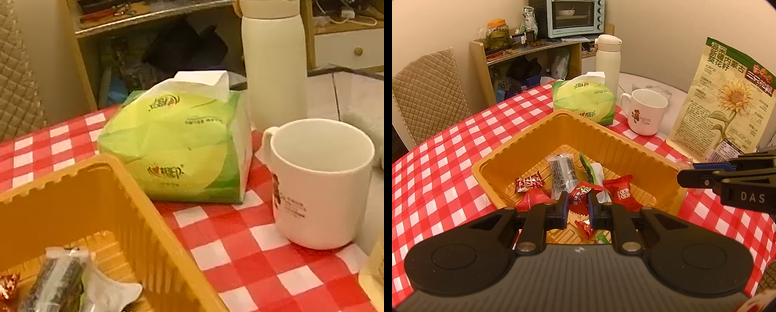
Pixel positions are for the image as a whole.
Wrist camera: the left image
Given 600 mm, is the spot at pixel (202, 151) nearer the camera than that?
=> yes
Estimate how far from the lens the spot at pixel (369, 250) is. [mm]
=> 334 mm
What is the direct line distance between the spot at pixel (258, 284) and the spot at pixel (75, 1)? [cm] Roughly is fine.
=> 105 cm
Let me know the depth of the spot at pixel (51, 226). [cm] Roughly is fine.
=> 38 cm
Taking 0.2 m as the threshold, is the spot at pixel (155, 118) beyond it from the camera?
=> yes
